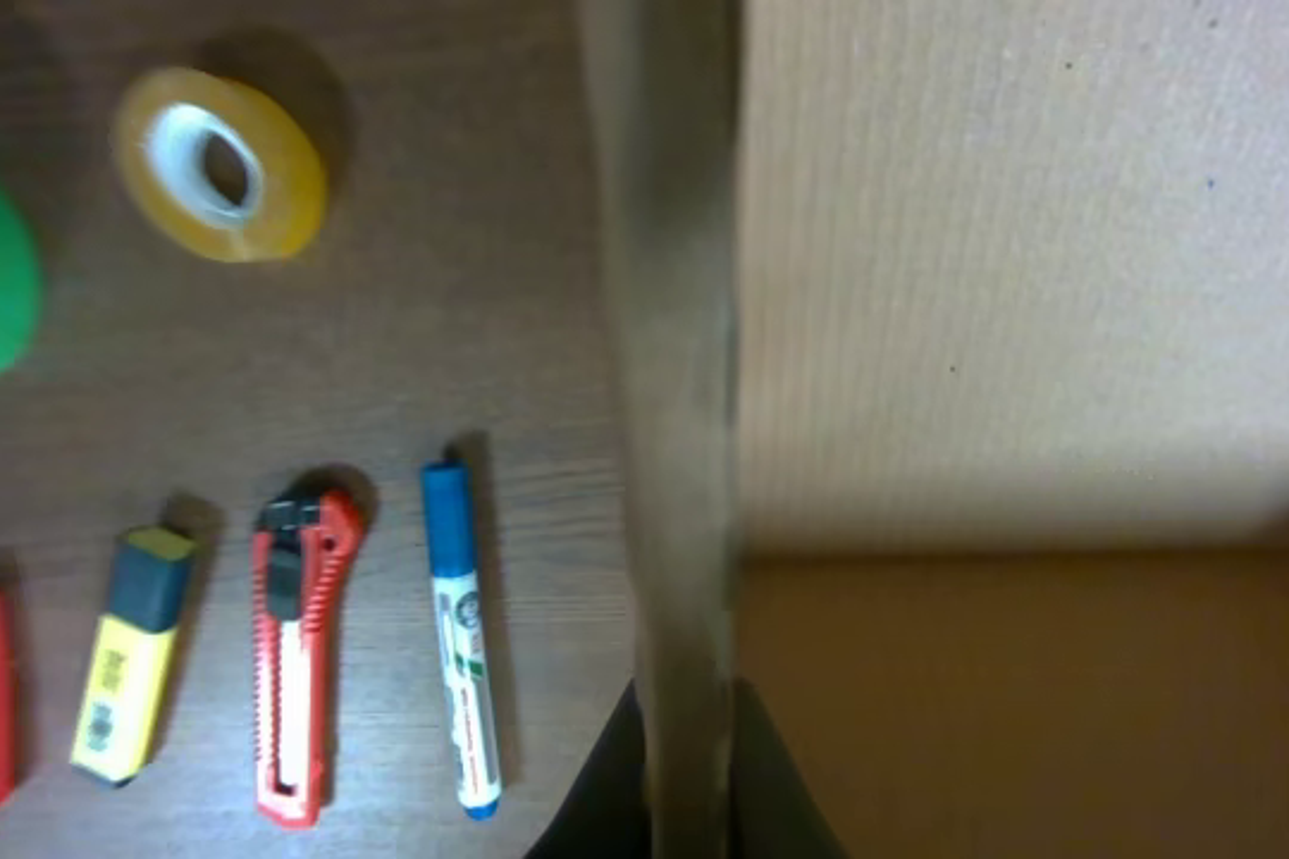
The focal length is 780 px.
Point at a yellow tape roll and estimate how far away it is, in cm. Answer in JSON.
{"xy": [184, 108], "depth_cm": 22.9}
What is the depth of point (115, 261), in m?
0.264
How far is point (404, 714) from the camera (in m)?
0.297
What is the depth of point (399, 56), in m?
0.237
